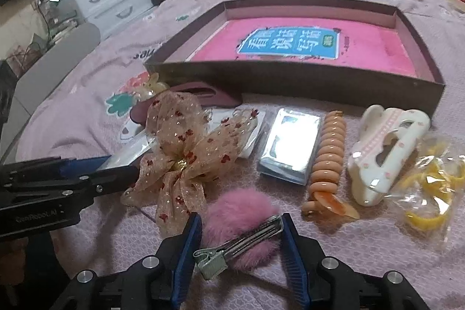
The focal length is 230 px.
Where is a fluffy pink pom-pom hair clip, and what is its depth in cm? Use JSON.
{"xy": [242, 223], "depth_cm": 10.3}
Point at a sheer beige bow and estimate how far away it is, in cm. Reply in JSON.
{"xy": [185, 158], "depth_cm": 14.4}
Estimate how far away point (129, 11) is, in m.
1.115
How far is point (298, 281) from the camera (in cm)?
7.3
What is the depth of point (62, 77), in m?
0.836
